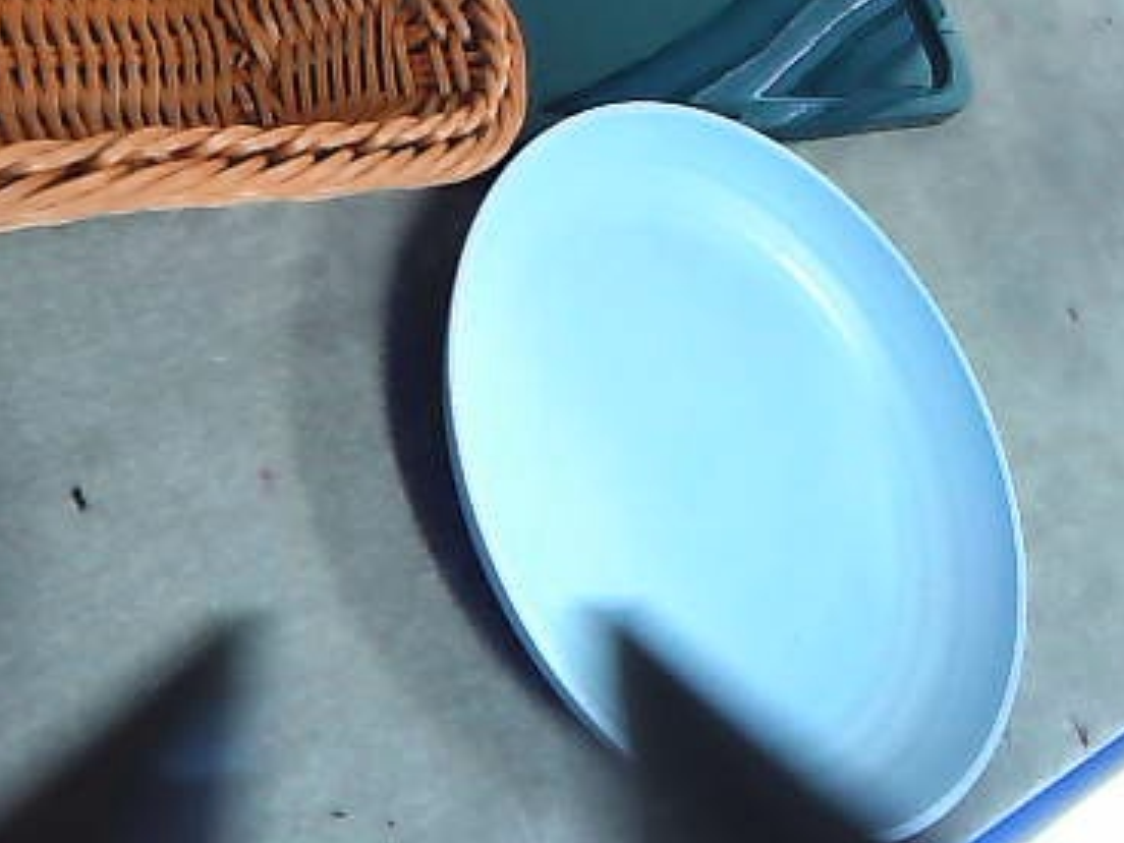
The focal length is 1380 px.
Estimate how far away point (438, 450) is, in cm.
34.0
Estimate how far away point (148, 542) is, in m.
0.290
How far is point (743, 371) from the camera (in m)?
0.408
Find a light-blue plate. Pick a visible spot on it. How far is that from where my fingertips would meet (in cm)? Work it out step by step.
Where the fingertips would meet: at (437, 643), depth ≈ 12.3 cm
Light-blue plate: at (725, 444), depth ≈ 39.3 cm
Ahead = object depth − fingertip depth = 39.3 − 12.3 = 27.0 cm
Right of the fingertips ≈ 8.4 cm
Down from the fingertips ≈ 0.8 cm
Distance = √(ahead² + right² + down²) = √(27.0² + 8.4² + 0.8²) = 28.3 cm
